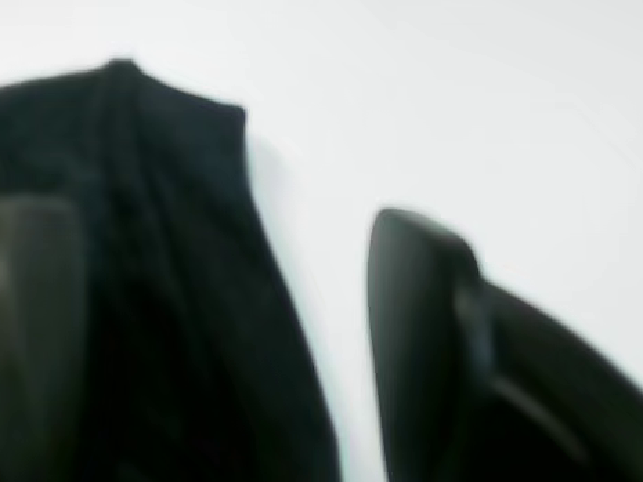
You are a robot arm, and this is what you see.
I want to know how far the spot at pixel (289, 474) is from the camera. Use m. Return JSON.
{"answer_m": 0.117}
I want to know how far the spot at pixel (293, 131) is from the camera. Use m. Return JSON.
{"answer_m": 0.150}
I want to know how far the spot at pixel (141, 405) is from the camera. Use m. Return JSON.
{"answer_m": 0.119}
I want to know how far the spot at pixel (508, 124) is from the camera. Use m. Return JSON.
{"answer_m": 0.156}
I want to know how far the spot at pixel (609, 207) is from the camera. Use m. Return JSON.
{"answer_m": 0.154}
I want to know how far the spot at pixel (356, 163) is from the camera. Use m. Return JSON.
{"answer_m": 0.150}
